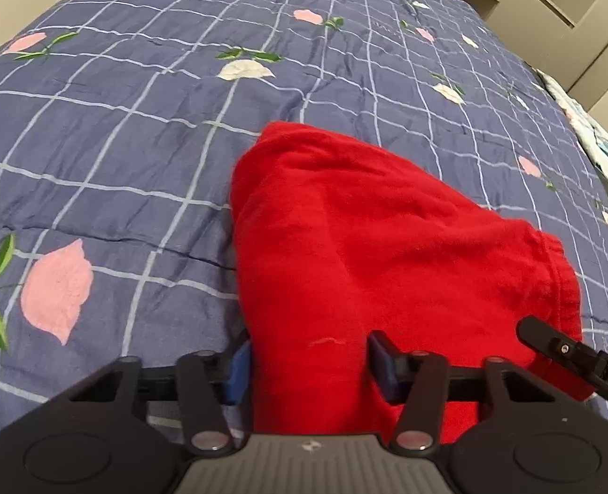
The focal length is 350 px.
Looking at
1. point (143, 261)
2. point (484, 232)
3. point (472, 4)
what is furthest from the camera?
point (472, 4)

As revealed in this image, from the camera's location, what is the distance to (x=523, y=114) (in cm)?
48.7

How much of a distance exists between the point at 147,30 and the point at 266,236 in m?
0.284

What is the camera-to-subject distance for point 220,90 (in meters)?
0.255

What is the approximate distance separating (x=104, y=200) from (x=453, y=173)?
294mm

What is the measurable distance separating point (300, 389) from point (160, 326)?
0.243 feet

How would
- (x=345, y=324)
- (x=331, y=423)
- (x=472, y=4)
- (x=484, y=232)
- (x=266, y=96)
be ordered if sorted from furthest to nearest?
(x=472, y=4) → (x=266, y=96) → (x=484, y=232) → (x=345, y=324) → (x=331, y=423)

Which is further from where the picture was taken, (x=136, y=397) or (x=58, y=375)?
(x=58, y=375)

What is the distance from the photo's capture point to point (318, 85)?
0.305 metres

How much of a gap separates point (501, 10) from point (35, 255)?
6.477 ft

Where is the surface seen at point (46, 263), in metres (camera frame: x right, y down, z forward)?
(-0.133, 0.008, 0.145)

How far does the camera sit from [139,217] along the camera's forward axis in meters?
0.179

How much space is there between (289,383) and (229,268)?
0.079 m

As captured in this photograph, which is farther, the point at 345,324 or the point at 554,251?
the point at 554,251

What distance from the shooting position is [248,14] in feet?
1.163

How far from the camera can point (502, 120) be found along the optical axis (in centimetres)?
42.0

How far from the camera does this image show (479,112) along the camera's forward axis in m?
0.410

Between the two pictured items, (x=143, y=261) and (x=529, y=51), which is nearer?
(x=143, y=261)

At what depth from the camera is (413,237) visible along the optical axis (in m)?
0.182

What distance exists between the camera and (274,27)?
1.148 feet

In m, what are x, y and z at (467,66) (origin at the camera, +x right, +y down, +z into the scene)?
(0.290, -0.326, 0.514)

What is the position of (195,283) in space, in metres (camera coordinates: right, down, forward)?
(-0.055, 0.018, 0.171)

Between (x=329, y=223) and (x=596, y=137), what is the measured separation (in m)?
1.256
